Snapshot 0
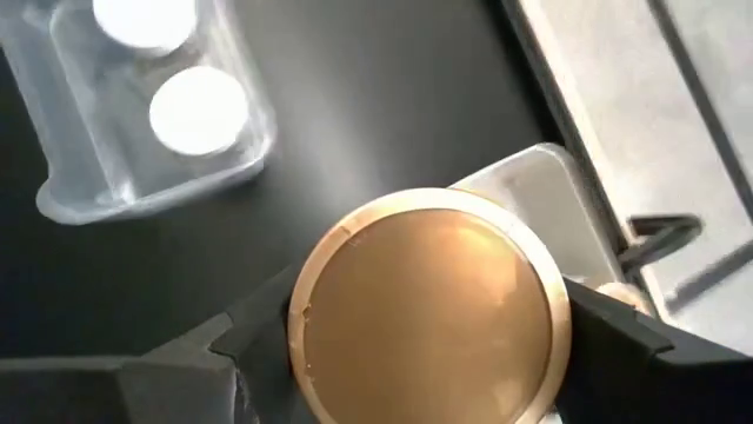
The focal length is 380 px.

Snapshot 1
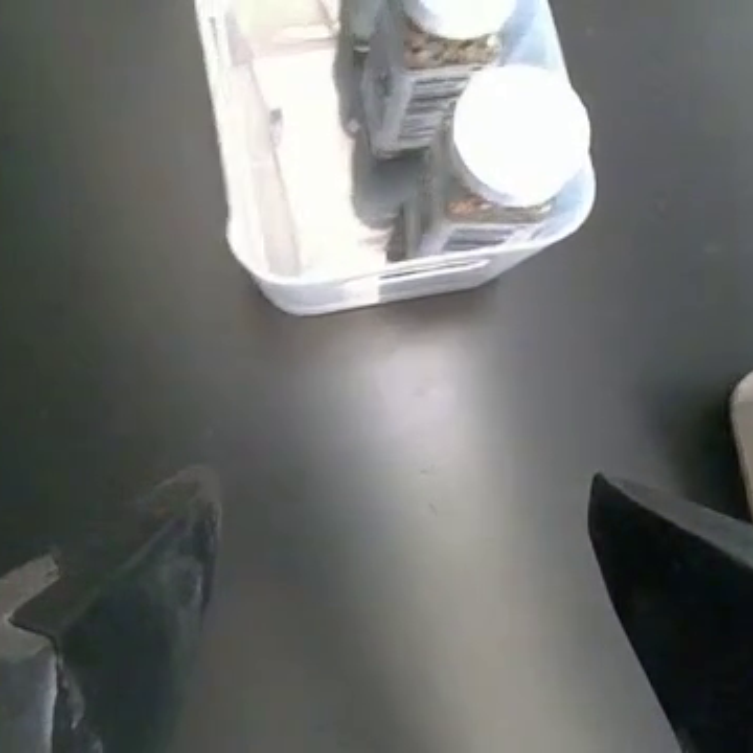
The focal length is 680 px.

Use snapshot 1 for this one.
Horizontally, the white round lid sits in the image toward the right.
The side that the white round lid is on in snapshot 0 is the left.
